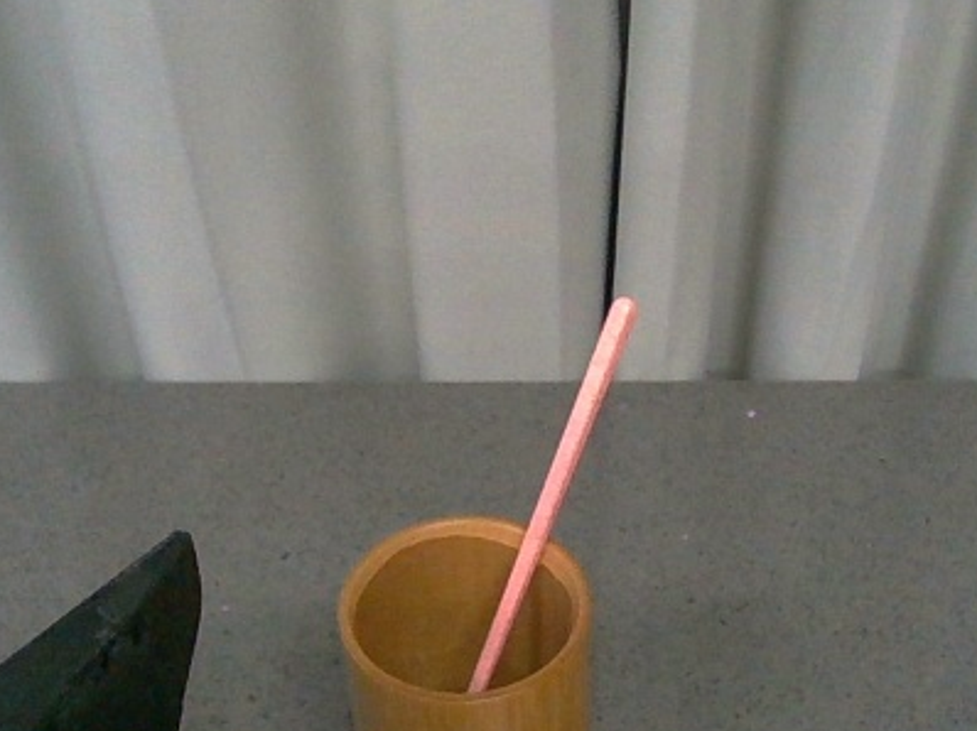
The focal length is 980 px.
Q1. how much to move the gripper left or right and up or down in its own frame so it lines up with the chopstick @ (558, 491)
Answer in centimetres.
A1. Shift 1 cm right and 13 cm down.

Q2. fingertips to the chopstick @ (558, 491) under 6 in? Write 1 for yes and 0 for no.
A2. 0

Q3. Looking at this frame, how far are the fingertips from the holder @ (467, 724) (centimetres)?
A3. 20 cm away.

